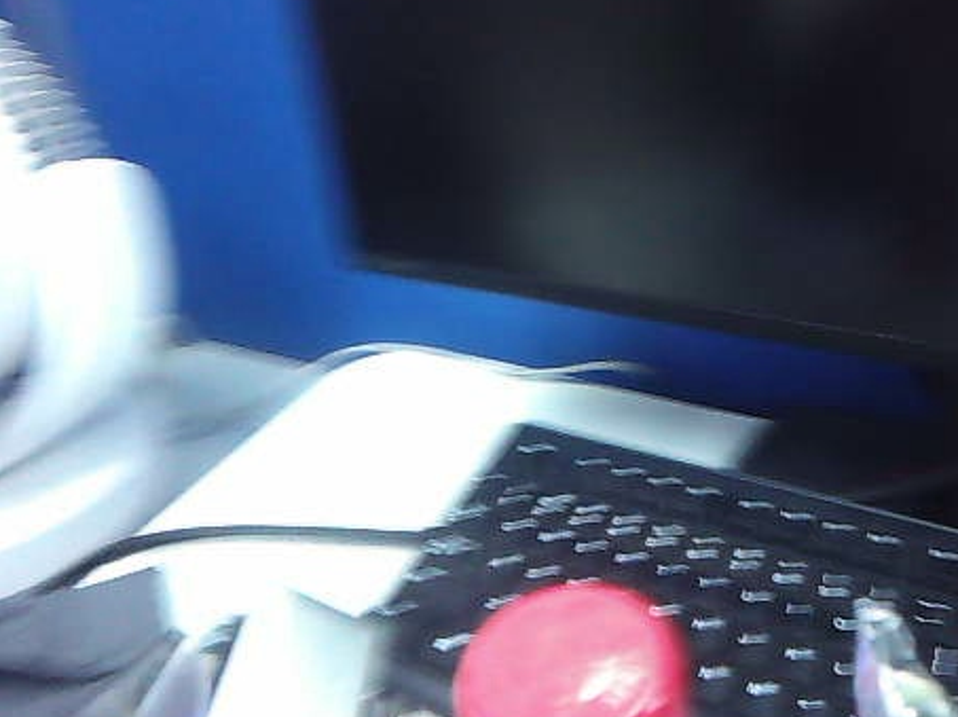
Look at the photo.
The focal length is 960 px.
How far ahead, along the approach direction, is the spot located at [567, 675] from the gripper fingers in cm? 2.9 cm.
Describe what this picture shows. A blurry, tilted view of a desk with a black keyboard, a dark screen in front of a blue background, a round pinkish-red object at the bottom, and white objects and cables on the left.
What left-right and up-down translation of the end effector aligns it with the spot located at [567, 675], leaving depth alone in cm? 0.1 cm right; 4.5 cm down.
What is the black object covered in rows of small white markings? It is a computer keyboard.
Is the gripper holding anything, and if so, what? Can't tell from this view.
